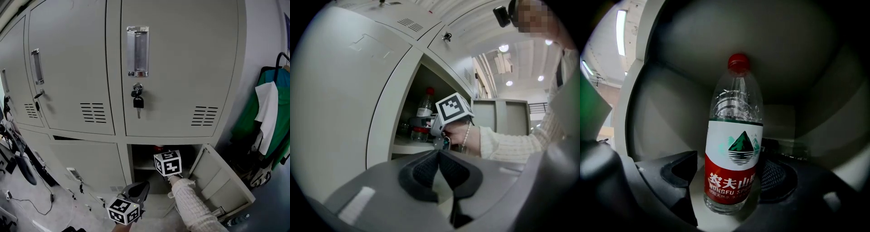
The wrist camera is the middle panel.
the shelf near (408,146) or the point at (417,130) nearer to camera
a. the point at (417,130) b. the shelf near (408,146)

b.

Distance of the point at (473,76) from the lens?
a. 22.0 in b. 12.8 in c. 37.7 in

b.

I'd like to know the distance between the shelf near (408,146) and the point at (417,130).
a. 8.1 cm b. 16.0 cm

a.

